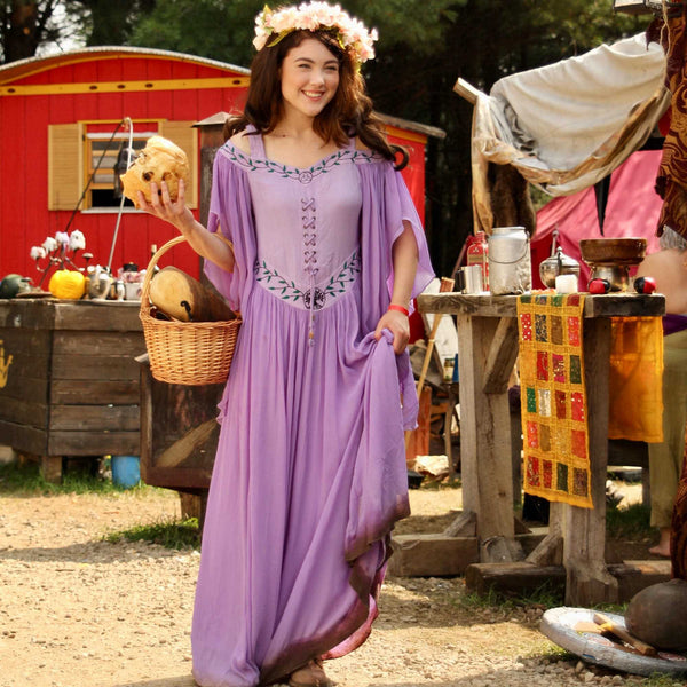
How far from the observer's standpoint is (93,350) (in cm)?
798

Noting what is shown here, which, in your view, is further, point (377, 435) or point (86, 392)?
point (86, 392)

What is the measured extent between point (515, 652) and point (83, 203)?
8.70 metres

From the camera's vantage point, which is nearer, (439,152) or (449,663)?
(449,663)

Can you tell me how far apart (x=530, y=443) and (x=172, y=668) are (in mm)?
1860

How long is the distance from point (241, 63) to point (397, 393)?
37.2 ft

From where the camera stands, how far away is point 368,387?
3596mm

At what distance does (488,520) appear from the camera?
5.75m

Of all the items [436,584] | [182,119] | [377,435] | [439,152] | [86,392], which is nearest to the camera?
[377,435]

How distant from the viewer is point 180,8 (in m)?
13.6

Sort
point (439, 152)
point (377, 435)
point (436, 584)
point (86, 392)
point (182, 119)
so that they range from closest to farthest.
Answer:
point (377, 435), point (436, 584), point (86, 392), point (182, 119), point (439, 152)

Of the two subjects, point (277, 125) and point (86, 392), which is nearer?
point (277, 125)

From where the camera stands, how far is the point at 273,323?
3719mm

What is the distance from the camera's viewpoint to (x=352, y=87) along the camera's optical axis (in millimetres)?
3719

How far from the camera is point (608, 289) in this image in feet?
15.5

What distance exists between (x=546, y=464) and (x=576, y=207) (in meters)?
6.02

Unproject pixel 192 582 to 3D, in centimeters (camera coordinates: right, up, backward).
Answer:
(-68, -108, -540)

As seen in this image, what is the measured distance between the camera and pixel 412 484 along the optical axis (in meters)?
8.57

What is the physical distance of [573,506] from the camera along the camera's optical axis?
479cm

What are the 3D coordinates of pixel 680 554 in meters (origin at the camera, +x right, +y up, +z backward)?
(1.08, -0.68, -3.83)

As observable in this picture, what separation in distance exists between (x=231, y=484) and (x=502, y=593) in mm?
1757

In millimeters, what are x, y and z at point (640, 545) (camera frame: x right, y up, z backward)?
(1564, -1064, -6297)

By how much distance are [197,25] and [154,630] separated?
1034 centimetres
